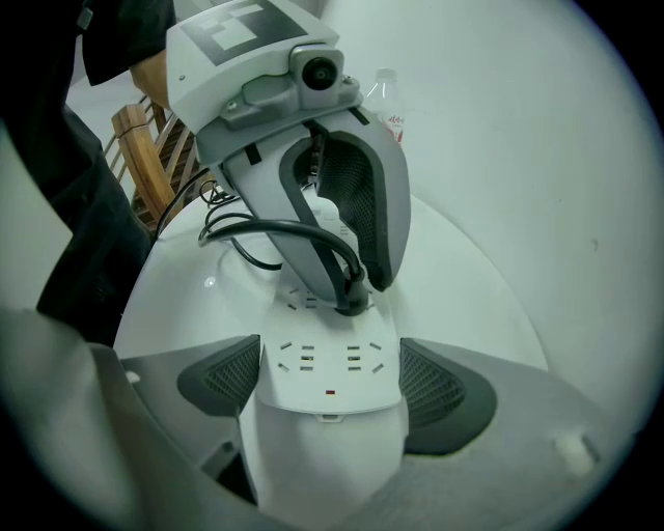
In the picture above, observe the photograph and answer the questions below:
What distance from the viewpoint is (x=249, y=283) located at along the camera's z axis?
166mm

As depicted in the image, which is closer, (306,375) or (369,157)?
(306,375)

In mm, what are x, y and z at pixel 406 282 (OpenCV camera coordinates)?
(81, 23, 160)

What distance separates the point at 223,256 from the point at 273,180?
0.164m

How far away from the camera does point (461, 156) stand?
7.34 inches

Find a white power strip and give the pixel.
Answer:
[329, 358]

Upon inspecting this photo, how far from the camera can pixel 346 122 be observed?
8.9 cm

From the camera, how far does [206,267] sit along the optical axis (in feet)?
0.604

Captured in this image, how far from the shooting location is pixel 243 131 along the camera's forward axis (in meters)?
0.075

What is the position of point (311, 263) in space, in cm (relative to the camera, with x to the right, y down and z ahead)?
(-1.2, 0.1, 9.5)

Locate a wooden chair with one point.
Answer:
(146,155)

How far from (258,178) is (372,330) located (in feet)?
0.408

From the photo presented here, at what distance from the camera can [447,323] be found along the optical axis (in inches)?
4.98

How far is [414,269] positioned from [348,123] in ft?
0.521

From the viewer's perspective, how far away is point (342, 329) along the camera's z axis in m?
0.104

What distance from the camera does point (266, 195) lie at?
0.087 meters

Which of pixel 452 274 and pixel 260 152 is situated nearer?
pixel 260 152

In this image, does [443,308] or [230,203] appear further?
[230,203]

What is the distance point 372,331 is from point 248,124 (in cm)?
16.1
